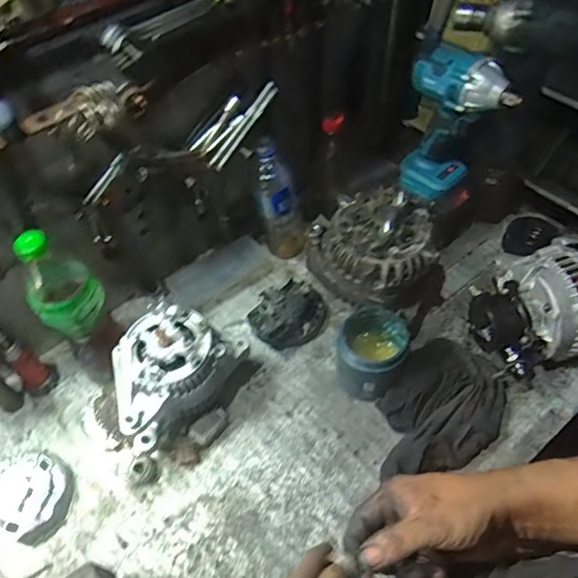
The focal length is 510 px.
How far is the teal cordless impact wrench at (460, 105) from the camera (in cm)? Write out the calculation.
Opposite edges: (496, 60), (401, 189)
True span parallel to the image plane ≈ 22.2 cm
Span in the image = √((496 − 401)² + (189 − 60)²) = 160 px
Distance from the camera = focal length × true span ÷ span in the image = 510 × 22.2 ÷ 160 = 70.8 cm
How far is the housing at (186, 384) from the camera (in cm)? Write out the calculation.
Opposite edges: (204, 316), (124, 437)
True span parallel to the image plane ≈ 19.2 cm
Span in the image = √((204 − 124)² + (437 − 316)²) = 145 px
Distance from the camera = focal length × true span ÷ span in the image = 510 × 19.2 ÷ 145 = 67.5 cm
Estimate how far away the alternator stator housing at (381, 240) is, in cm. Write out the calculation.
Opposite edges: (306, 252), (439, 252)
True span parallel to the image plane ≈ 18.3 cm
Span in the image = 439 − 306 = 133 px
Distance from the camera = focal length × true span ÷ span in the image = 510 × 18.3 ÷ 133 = 70.2 cm
